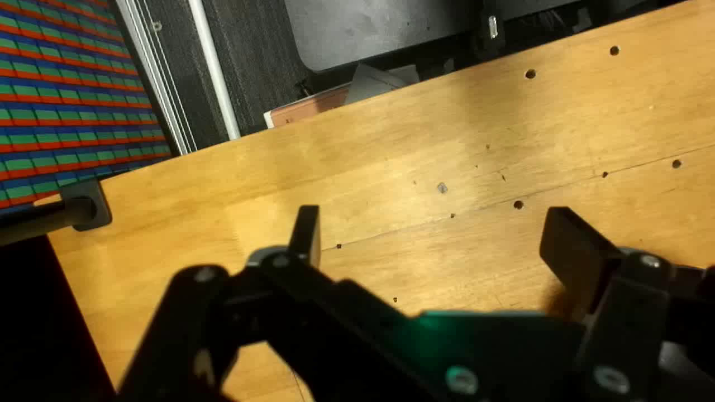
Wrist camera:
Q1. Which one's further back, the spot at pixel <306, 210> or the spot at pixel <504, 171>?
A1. The spot at pixel <504, 171>

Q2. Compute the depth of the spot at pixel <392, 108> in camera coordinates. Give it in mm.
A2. Around 459 millimeters

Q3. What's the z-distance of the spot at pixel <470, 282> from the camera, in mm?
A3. Around 482 millimeters

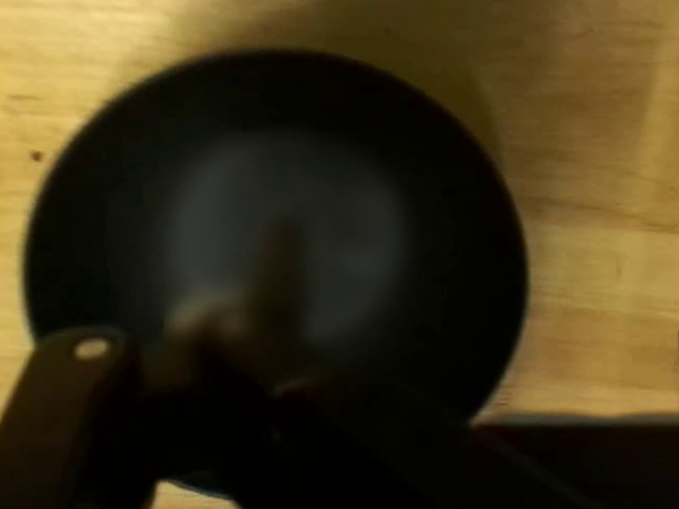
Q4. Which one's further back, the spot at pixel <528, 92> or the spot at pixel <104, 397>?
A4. The spot at pixel <528, 92>

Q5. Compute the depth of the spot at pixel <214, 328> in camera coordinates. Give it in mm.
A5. Around 115 millimeters

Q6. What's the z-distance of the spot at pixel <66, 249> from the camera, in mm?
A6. Around 291 millimeters

